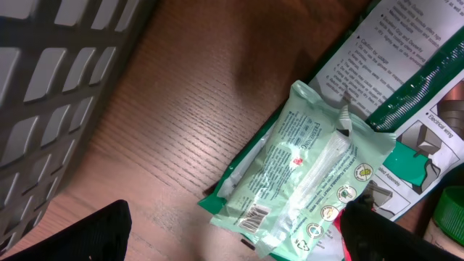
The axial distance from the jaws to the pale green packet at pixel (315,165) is 0.065 meters.
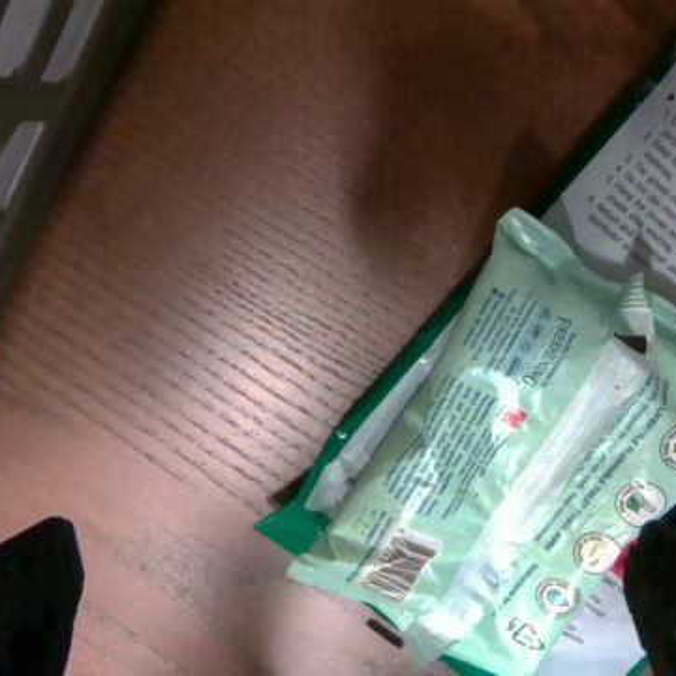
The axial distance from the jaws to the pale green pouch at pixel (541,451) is 0.065 meters.
